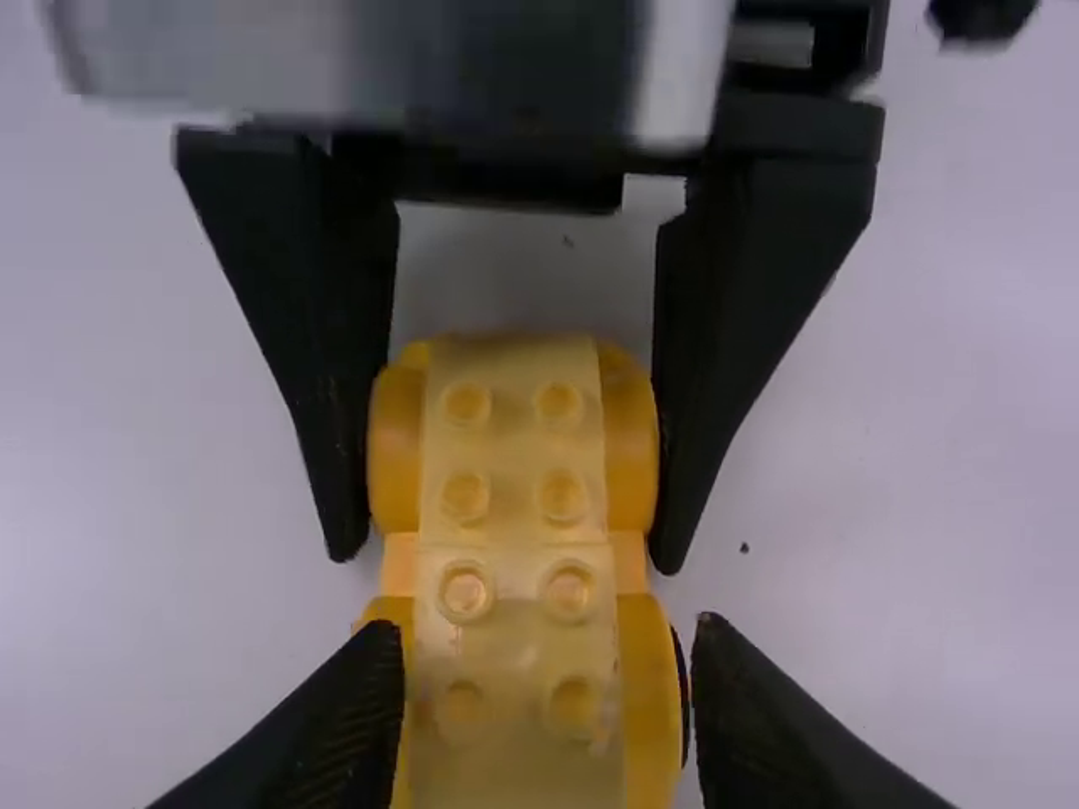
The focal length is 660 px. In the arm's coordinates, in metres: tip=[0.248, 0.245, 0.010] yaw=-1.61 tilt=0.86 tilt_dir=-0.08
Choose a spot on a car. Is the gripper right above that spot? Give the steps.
Car: at (515, 506)
Where the gripper would land: (544, 656)
Offset right in the image ≈ -0.005 m
Offset up in the image ≈ 0.024 m
Image right, in the arm's axes = (cos(yaw), sin(yaw)) = (cos(-1.61), sin(-1.61)) = (-0.039, -0.999)
Image up, in the arm's axes = (-sin(yaw), cos(yaw)) = (0.999, -0.039)
Move = offset right × image right + offset up × image up = -0.005 × (-0.039, -0.999) + 0.024 × (0.999, -0.039) = (0.024, 0.004) m
Goal = tip + move = (0.248, 0.245) + (0.024, 0.004) = (0.272, 0.249) m
Distance to move = √(0.024² + 0.004²) = 0.024 m
Lined up (within 0.02 m)? 0.024 ≥ 0.02, so no
